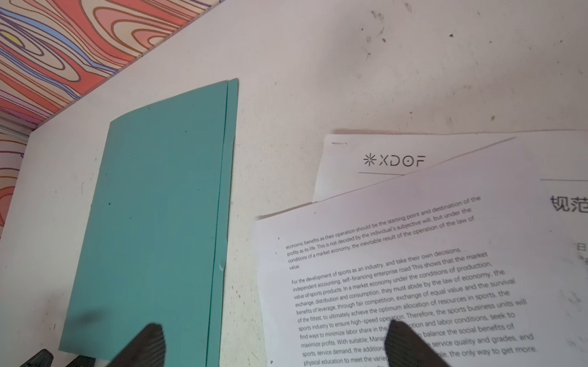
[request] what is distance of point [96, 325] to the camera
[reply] 0.334 m
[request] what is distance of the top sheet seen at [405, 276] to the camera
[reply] 0.204 m
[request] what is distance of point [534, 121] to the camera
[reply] 0.198 m
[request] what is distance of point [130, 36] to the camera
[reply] 0.482 m
